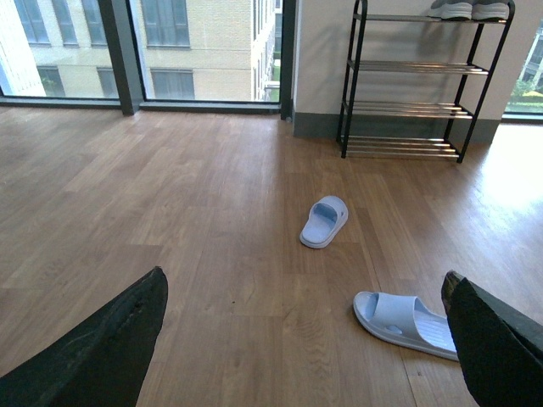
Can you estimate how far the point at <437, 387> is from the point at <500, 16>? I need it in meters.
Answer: 1.175 meters.
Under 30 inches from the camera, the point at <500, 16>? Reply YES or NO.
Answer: NO.
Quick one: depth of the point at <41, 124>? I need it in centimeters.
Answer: 174.3 centimeters.
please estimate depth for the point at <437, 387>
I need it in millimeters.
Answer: 583 millimeters.
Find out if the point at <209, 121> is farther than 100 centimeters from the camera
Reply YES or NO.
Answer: YES.
